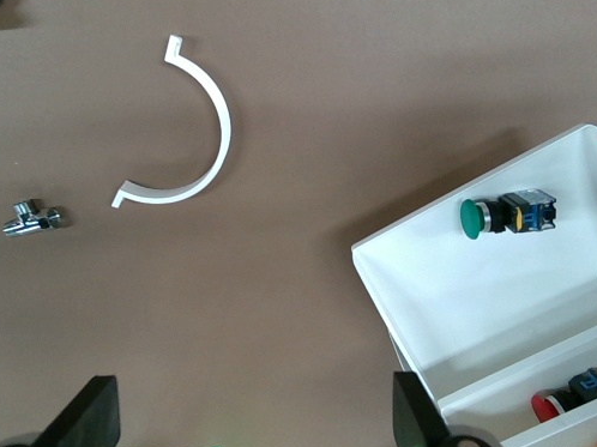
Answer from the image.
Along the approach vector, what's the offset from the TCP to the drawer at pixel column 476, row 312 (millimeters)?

319 mm.

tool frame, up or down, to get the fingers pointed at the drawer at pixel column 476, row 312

Down.

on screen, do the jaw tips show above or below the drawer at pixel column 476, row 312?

Below.

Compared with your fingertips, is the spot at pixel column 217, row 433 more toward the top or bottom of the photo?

Bottom.

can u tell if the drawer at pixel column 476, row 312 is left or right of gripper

Right.

